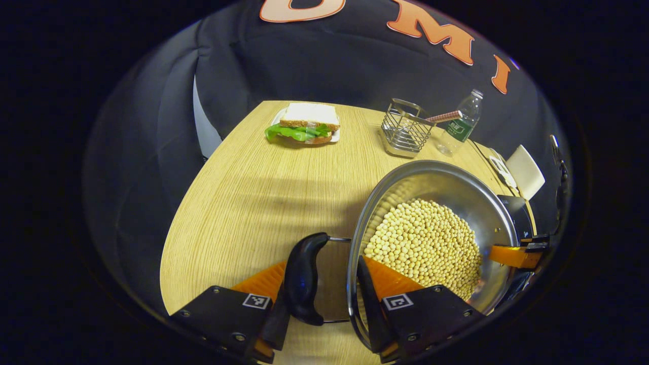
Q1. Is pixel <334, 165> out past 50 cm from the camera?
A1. no

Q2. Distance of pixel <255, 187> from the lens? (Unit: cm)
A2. Pixel <255, 187> has a depth from the camera of 21.1 cm.

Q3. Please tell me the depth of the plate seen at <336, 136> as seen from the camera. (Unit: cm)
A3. From the lens, the plate seen at <336, 136> is about 28.4 cm away.

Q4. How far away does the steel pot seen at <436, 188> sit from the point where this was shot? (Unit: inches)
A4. From the lens, the steel pot seen at <436, 188> is about 7.5 in away.

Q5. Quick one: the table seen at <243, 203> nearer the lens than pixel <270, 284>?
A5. no

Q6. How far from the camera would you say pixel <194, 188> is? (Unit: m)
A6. The camera sees pixel <194, 188> at a depth of 0.195 m.

